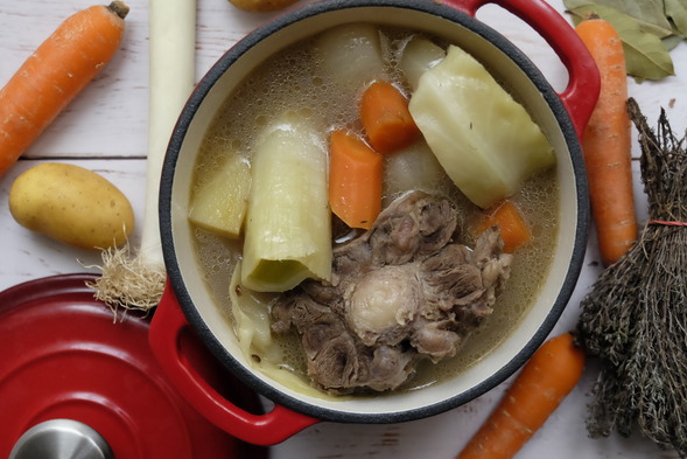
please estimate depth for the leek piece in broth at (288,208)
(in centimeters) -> 47.8
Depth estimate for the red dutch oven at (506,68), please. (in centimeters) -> 48.1
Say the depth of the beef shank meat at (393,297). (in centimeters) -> 47.8
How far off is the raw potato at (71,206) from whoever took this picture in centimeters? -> 53.0
